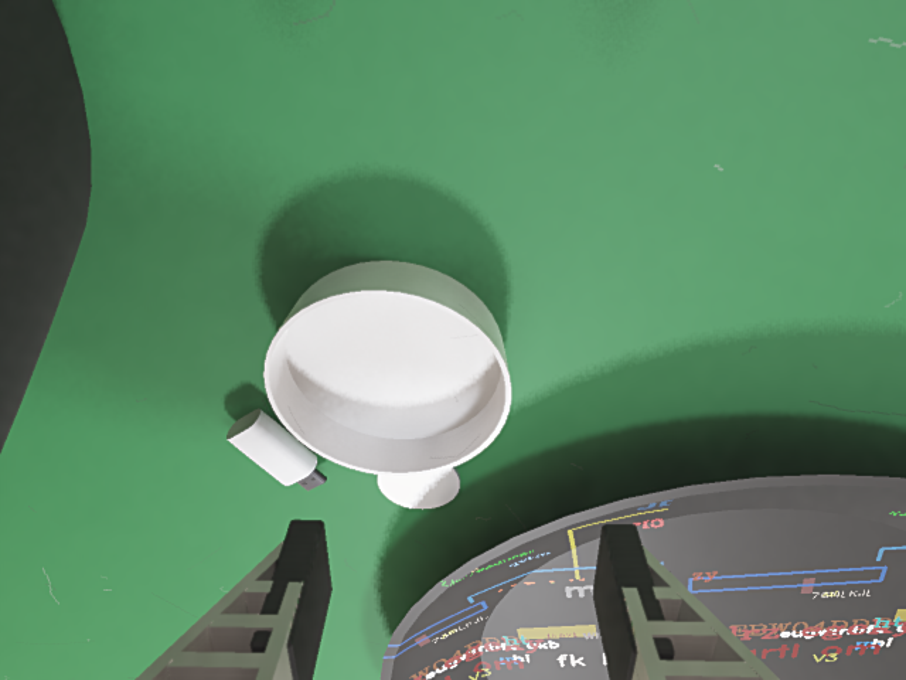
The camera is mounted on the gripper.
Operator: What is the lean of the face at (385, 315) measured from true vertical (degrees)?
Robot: 90°.
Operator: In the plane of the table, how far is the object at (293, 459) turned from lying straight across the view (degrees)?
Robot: 54°.
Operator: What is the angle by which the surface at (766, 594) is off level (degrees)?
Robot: 0°.
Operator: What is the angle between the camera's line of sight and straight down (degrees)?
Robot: 38°.
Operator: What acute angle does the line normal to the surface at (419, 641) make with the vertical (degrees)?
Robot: 31°.
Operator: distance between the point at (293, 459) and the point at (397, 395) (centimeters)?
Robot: 4 cm.
